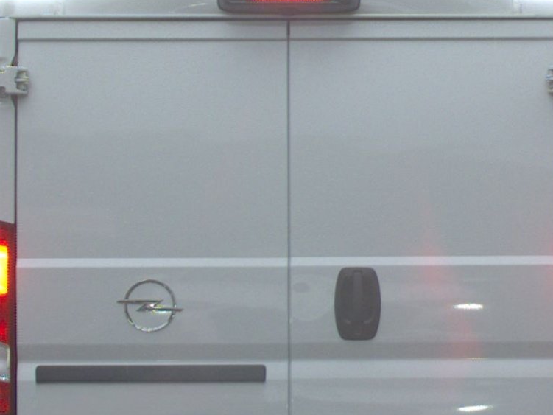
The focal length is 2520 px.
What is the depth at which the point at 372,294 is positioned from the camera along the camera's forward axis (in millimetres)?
7678

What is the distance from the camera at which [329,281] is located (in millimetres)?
7732

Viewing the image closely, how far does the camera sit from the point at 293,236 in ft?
25.5

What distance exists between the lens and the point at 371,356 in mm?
7715

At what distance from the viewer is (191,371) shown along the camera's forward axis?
7709 mm

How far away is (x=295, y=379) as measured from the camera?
7.75m

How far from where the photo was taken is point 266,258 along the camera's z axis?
7.73 meters
